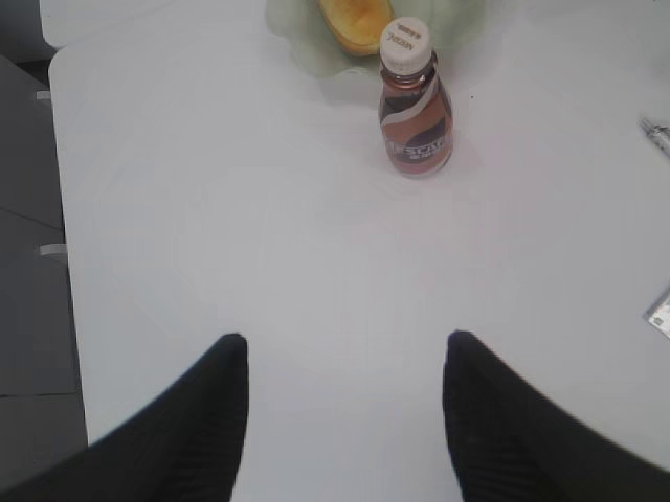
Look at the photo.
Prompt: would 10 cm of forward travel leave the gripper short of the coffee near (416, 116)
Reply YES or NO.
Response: YES

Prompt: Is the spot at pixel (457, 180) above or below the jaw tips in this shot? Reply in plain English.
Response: In the shot, the spot at pixel (457, 180) is above the jaw tips.

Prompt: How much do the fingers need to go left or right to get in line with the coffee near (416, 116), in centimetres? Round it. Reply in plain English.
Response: The horizontal offset in the image from the tool tip to the coffee near (416, 116) is 5 cm to the right.

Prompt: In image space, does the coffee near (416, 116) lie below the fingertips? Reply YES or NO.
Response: NO.

